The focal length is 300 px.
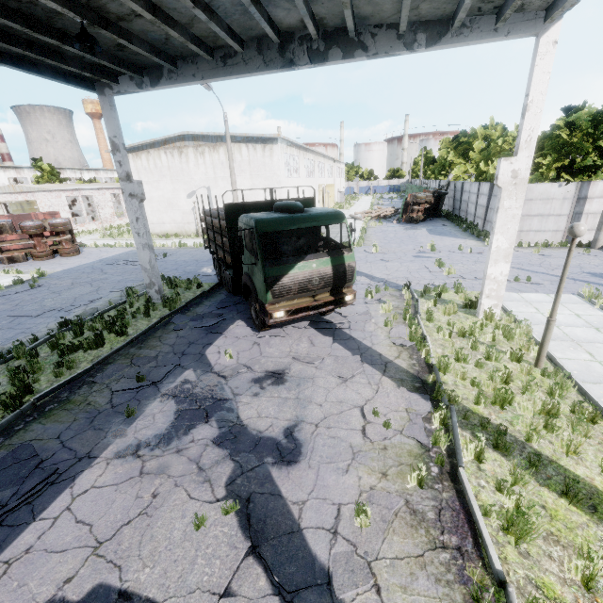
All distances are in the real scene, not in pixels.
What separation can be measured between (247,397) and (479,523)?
470cm

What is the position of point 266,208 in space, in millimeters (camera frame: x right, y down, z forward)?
(-1191, -3129, 10164)

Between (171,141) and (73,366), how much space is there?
82.5 feet

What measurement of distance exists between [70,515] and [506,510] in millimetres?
6465

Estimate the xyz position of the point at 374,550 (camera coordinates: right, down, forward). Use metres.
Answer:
(0.95, 3.24, 3.92)

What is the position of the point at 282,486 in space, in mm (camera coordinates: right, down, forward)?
(-310, 2974, 4844)

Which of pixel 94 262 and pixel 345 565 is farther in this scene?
pixel 94 262

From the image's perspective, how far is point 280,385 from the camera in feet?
23.8

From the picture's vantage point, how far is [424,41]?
780 cm

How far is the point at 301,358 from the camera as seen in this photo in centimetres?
818

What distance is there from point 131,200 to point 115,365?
21.7 feet

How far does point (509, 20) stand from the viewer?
7.29m

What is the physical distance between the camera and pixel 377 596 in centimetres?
351

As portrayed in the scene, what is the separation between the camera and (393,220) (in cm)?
3381

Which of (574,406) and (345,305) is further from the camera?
(345,305)

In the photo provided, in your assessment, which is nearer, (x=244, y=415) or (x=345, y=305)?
(x=244, y=415)

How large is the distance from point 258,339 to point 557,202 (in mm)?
20443

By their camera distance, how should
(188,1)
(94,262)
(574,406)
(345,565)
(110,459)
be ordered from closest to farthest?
(345,565), (110,459), (574,406), (188,1), (94,262)

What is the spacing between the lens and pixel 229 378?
7.64 m

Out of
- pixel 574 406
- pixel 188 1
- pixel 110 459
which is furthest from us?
pixel 188 1

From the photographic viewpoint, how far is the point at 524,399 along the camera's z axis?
6.09 m

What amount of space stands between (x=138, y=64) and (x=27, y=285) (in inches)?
529

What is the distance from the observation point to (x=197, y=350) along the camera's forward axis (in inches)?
356
